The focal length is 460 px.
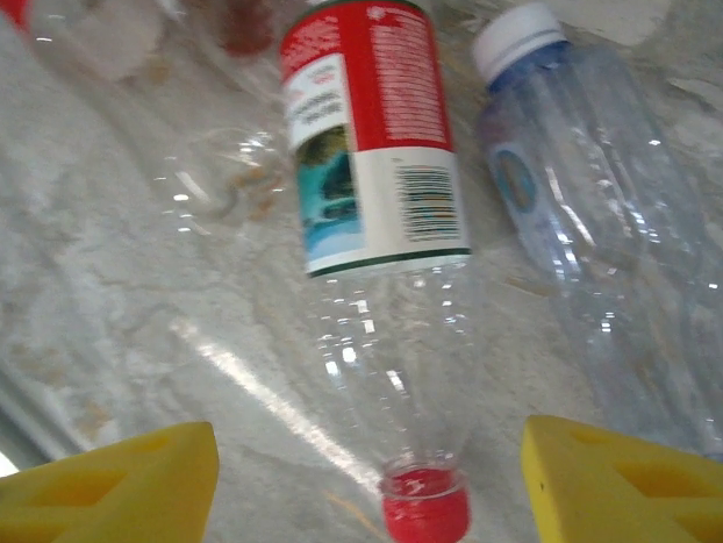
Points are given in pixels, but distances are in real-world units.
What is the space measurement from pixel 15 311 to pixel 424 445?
9.14 inches

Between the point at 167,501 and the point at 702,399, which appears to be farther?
the point at 702,399

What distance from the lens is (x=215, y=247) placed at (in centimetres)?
22.6

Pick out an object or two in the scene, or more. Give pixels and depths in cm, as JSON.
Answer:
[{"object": "red-capped bottle", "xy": [374, 164], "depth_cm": 14.7}]

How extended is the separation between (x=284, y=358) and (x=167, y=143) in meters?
0.13

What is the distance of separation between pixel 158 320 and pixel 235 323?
0.140 ft

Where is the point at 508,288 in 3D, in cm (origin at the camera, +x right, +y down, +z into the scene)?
(6.4, 0.8, 19.7)

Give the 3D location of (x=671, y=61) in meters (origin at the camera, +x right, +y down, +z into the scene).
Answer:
(0.130, -0.088, 0.187)

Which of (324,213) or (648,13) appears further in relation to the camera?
(648,13)

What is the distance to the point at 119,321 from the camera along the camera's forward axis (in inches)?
9.29

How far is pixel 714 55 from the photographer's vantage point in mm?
184

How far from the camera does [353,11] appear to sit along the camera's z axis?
0.494 ft

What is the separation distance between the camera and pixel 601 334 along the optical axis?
0.616 ft

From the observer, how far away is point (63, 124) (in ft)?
0.81

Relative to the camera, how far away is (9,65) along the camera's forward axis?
0.844ft

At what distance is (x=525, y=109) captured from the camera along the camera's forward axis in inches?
6.53

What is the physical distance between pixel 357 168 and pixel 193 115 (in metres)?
0.13

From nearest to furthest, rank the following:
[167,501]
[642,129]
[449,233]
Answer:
[167,501] < [449,233] < [642,129]
